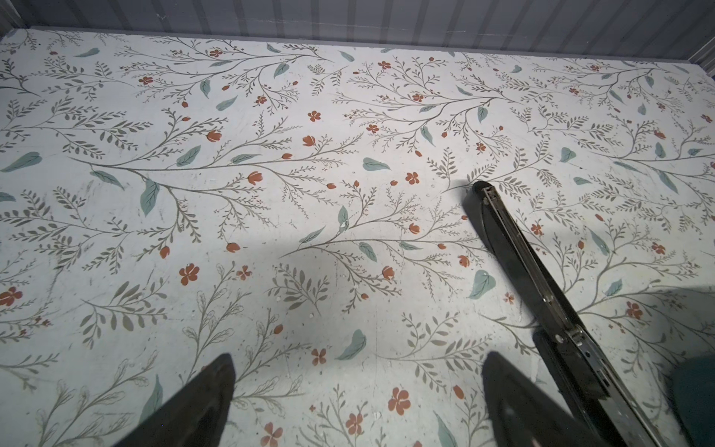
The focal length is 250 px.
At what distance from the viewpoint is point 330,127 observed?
0.308m

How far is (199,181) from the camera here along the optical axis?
0.258 metres

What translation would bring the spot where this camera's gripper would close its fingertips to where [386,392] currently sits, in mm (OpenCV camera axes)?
(23, 70, 98)

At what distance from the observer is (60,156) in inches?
9.98

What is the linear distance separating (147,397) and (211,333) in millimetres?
52

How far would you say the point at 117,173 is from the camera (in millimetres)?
252

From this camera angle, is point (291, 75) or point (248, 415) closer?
point (248, 415)

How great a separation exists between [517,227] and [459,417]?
16.1cm

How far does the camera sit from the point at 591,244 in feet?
0.889

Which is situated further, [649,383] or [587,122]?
[587,122]

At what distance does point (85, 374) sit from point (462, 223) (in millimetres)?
333

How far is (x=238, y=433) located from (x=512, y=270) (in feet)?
0.826

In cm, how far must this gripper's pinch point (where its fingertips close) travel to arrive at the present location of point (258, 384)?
13.3

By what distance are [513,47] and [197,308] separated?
0.615 metres

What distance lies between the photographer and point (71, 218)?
0.227 metres

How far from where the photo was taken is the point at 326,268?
23.0 centimetres

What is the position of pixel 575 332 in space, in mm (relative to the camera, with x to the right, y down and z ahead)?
(176, 82, 202)

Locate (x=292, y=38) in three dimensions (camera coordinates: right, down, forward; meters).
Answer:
(-0.108, -0.284, 0.411)

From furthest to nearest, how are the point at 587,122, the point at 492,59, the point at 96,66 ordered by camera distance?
the point at 492,59 > the point at 587,122 > the point at 96,66

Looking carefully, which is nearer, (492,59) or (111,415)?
(111,415)

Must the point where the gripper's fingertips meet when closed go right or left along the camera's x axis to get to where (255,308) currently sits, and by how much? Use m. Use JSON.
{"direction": "left", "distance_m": 0.085}

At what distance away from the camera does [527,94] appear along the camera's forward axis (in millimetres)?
377

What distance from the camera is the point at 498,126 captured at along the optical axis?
34.0cm

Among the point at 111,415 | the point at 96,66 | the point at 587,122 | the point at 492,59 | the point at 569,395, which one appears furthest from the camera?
the point at 492,59

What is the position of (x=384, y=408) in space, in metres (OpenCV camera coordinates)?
(0.020, 0.129, 0.188)

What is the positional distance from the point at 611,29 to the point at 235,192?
68.0cm

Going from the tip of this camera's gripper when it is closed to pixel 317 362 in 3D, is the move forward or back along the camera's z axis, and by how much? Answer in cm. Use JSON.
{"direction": "forward", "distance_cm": 10.3}
